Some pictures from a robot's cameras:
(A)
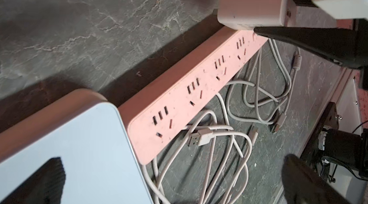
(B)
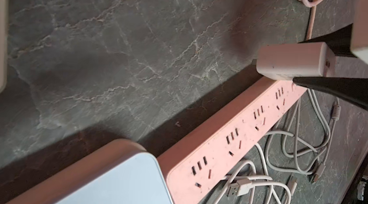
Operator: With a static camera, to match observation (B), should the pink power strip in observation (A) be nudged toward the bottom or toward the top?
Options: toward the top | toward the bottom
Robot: toward the bottom
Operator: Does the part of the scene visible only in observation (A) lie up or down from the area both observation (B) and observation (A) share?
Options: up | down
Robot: down
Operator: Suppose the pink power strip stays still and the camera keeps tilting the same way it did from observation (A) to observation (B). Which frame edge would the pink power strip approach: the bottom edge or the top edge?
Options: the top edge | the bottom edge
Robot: the bottom edge
